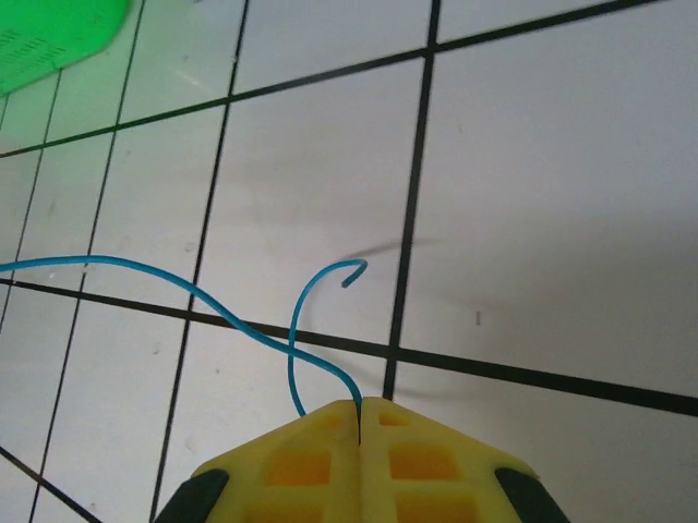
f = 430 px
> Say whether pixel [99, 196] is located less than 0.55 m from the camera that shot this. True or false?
true
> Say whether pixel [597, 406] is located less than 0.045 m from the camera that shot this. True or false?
false
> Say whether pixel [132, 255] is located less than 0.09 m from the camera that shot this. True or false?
false
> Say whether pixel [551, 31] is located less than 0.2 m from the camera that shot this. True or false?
true
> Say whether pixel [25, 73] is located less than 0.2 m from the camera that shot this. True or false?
false
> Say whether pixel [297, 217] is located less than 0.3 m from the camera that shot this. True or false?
true
